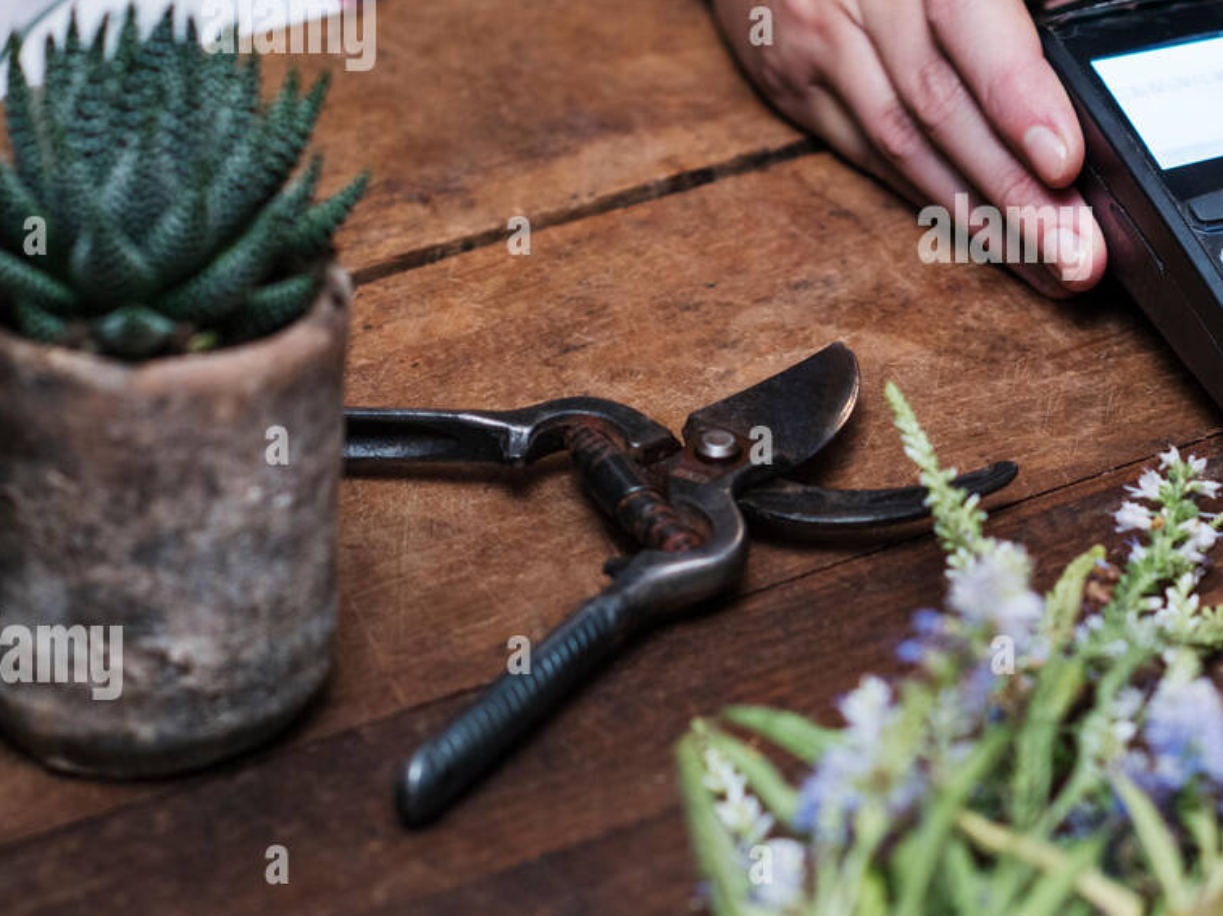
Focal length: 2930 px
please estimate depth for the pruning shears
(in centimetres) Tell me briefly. Close to 64.5 cm.
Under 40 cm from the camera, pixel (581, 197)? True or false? False
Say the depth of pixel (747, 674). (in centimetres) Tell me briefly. Somewhere near 63.6 cm.
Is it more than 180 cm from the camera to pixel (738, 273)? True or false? False
